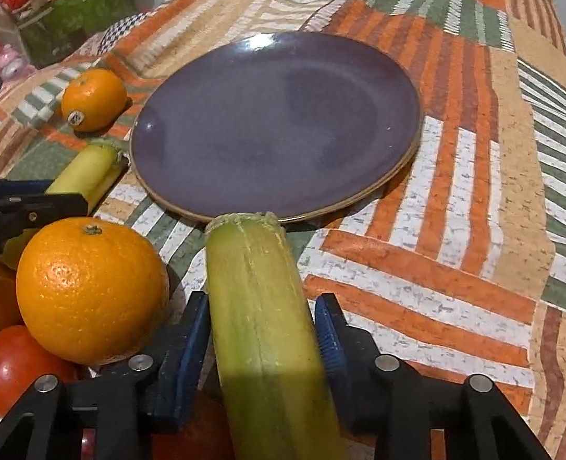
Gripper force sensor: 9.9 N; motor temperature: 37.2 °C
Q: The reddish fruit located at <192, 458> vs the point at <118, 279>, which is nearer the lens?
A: reddish fruit located at <192, 458>
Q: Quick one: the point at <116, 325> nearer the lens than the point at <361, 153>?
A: yes
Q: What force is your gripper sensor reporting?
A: My gripper force sensor reads 9.9 N.
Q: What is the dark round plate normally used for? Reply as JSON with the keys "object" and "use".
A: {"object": "plate", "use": "holding or serving food"}
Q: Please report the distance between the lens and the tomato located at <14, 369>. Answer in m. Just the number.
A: 0.084
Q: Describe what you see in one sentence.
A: A black gripper is around a long green vegetable, with a dark round plate, oranges and red tomato-like items nearby on a striped, multicoloured cloth.
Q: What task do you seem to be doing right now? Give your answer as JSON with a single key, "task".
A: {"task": "grasping a long green vegetable, possibly to move it"}
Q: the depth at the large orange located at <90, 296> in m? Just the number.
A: 0.092
